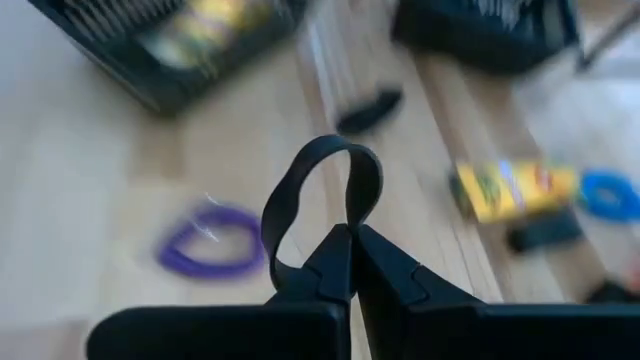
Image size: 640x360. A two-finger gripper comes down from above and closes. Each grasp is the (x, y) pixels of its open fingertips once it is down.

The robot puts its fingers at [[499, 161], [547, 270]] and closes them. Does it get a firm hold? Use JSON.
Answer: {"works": true}

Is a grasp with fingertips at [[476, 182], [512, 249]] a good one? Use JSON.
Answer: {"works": false, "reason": "too_narrow"}

